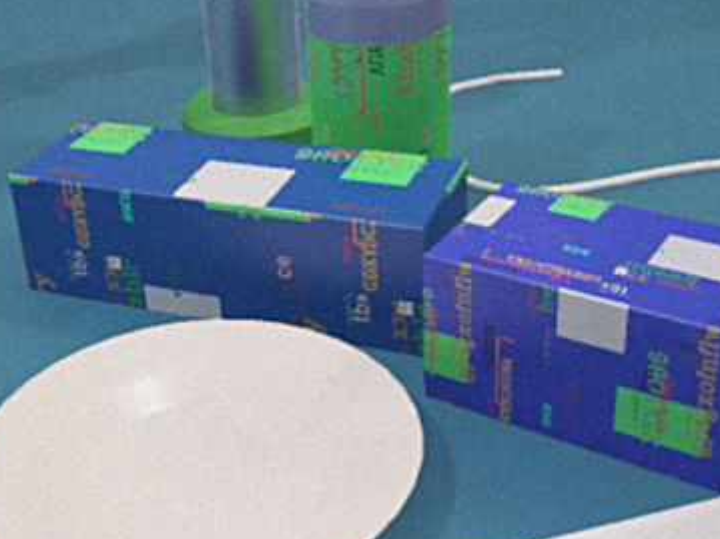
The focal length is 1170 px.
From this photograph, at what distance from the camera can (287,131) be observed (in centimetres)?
64.1

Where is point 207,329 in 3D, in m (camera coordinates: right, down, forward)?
(-0.064, 0.025, 0.489)

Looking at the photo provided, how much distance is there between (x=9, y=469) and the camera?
41.9 centimetres

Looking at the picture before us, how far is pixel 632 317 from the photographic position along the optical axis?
40.8 centimetres

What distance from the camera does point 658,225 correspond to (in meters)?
0.46

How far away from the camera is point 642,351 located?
1.353 feet

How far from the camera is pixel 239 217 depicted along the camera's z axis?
49.7cm

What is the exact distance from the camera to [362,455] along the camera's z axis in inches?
16.86

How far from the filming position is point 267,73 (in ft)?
2.10

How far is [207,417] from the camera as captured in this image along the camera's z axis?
18.18 inches
